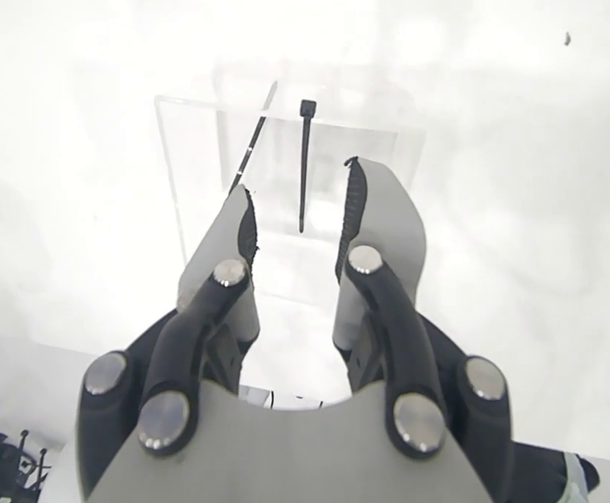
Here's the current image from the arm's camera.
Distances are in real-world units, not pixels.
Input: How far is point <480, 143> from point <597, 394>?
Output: 8.0 inches
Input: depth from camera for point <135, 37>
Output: 5.1 inches
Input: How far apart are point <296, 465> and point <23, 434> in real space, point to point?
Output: 181.3 inches
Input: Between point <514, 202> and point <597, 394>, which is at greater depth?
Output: Point <597, 394>
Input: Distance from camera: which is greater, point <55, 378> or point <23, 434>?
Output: Point <23, 434>
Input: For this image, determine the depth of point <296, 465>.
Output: 2.4 inches
